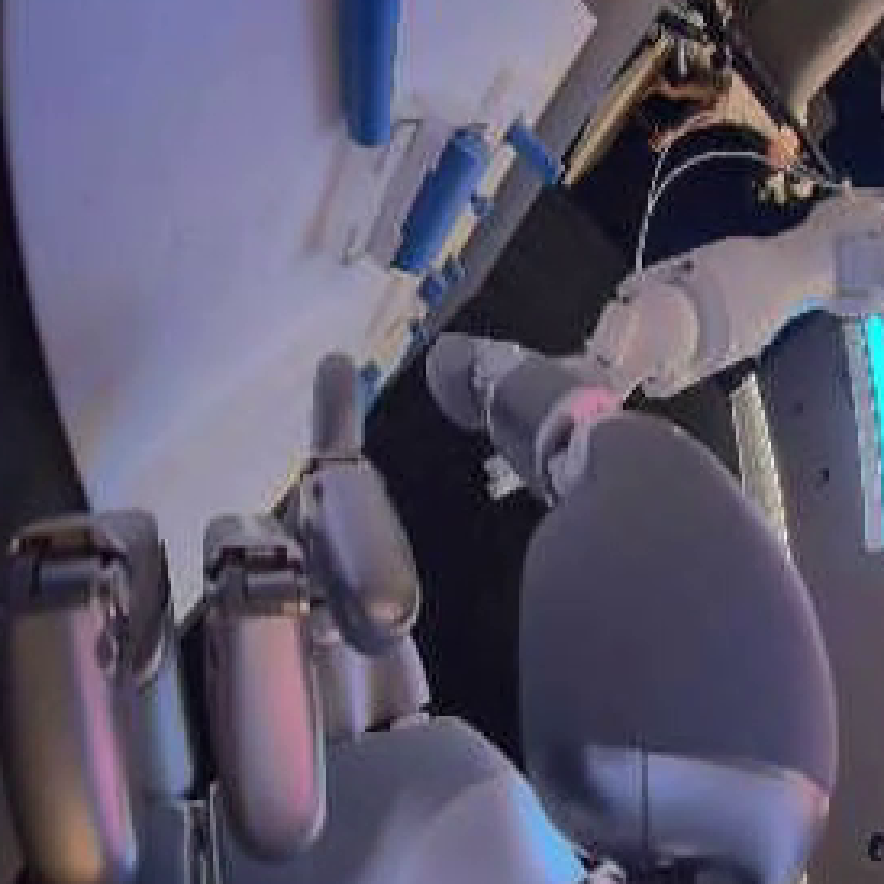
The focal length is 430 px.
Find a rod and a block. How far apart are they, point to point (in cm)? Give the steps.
Rod: at (369, 40), depth ≈ 8.6 cm
Block: at (443, 198), depth ≈ 17.0 cm
Difference in the image plane ≈ 2.2 cm
Depth difference = 17.0 − 8.6 = 8.4 cm
Total distance = √(difference in the image plane² + depth difference²) = √(2.2² + 8.4²) = 8.7 cm
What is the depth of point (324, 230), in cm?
15.9
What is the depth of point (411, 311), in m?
0.382
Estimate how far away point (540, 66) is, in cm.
22.7
